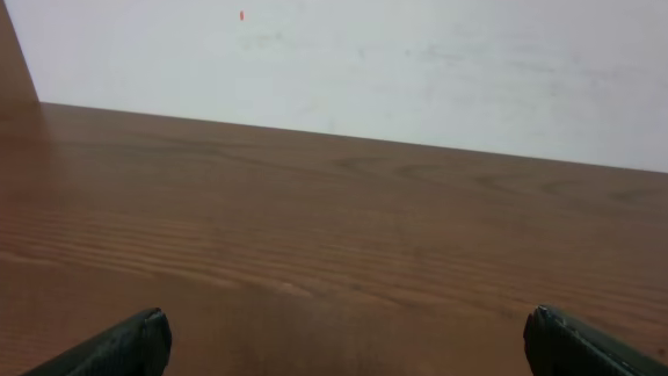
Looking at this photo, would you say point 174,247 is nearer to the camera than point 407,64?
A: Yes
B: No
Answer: A
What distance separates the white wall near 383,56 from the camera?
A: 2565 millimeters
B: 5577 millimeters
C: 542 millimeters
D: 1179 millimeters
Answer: C
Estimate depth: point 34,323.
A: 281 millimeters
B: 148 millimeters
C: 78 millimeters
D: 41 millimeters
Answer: A
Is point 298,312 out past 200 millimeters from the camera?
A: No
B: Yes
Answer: B
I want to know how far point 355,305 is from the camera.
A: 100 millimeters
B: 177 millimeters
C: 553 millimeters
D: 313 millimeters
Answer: D
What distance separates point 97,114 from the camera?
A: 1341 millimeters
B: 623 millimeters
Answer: B
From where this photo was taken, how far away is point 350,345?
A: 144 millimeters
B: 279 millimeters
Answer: B
